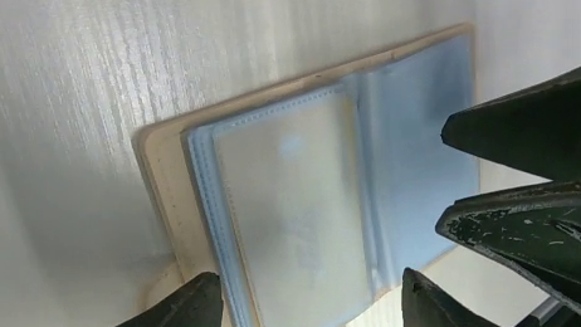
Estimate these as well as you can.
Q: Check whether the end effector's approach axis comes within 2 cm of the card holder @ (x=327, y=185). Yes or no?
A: yes
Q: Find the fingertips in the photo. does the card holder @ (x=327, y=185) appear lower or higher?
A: higher
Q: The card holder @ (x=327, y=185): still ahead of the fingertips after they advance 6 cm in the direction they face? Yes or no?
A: no
